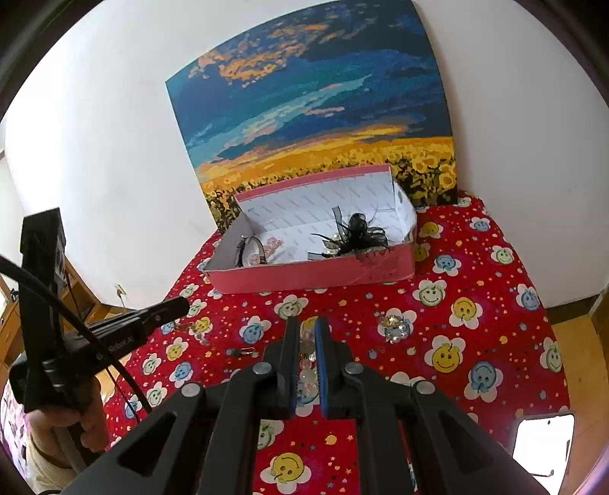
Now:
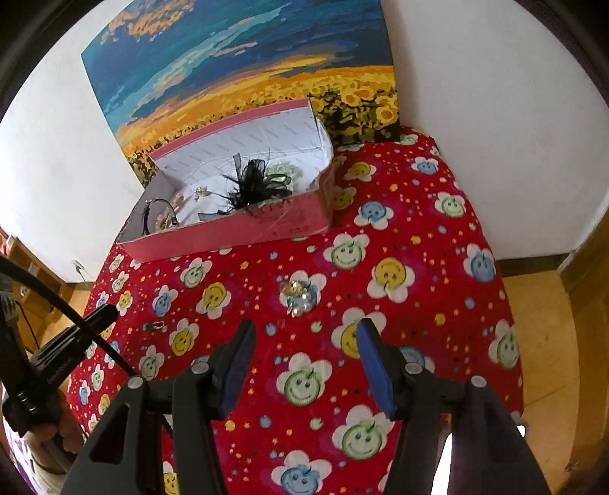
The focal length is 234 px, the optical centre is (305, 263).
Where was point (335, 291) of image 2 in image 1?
[424, 323]
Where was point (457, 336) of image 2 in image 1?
[517, 352]
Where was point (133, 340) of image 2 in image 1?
[213, 363]
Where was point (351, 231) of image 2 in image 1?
[431, 278]
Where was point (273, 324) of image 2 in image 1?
[375, 350]
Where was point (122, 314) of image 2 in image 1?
[198, 338]
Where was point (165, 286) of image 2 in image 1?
[255, 317]
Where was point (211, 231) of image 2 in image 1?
[315, 270]
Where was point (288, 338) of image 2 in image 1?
[388, 360]
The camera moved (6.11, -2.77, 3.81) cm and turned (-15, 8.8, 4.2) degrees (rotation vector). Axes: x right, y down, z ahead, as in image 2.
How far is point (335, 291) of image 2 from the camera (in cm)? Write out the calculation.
In image 1: (424, 323)
Lens distortion: too large to triangulate
Depth ≈ 18.6 cm
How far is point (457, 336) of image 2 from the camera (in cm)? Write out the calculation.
In image 1: (517, 352)
Lens distortion: too large to triangulate
Depth ≈ 13.9 cm
